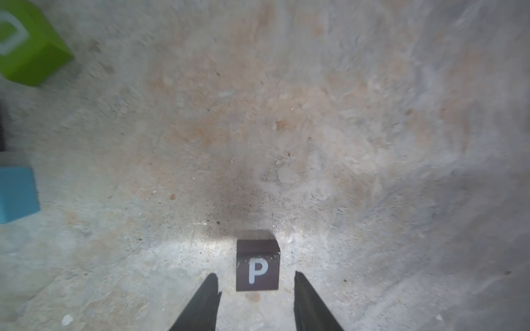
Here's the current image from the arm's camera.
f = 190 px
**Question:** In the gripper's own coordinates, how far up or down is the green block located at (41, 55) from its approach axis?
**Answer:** 9.6 cm up

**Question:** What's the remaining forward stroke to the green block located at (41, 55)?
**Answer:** ~5.1 cm

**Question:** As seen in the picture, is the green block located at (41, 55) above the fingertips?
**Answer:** yes

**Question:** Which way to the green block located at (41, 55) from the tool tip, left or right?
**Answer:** left

